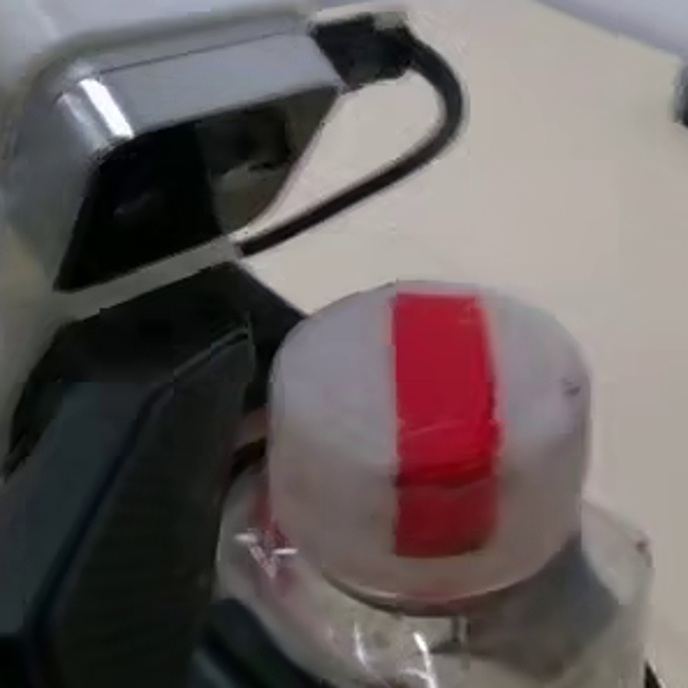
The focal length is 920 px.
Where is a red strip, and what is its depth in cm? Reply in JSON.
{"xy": [448, 520], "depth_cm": 9.4}
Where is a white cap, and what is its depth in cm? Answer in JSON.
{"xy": [427, 399], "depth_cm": 9.7}
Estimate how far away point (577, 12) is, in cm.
76.9
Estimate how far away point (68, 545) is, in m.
0.063
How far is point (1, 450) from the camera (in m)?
0.165
